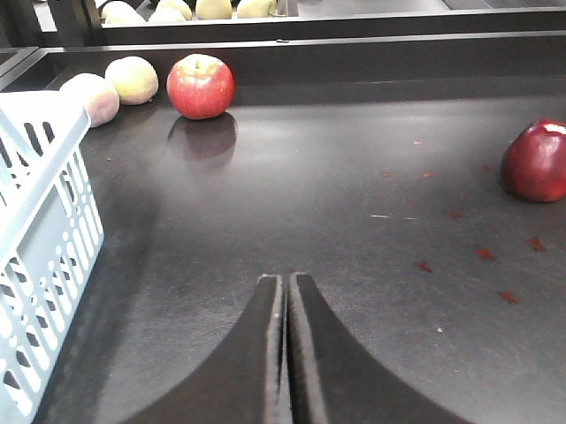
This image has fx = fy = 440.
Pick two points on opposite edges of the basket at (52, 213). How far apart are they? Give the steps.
Actual size ≈ 24.6 cm
Endpoints: (52, 91), (52, 373)
Size in pixels = 373 - 91 = 282 px
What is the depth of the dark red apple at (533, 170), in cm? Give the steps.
Actual size ≈ 8.4 cm
Endpoints: (533, 124), (533, 200)
Size in pixels = 200 - 124 = 76 px
Depth = focal length * actual size / size in pixels = 440 * 8.4 / 76 = 48.6 cm
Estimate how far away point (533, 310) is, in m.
0.38
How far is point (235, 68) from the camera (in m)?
0.78
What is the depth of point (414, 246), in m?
0.45
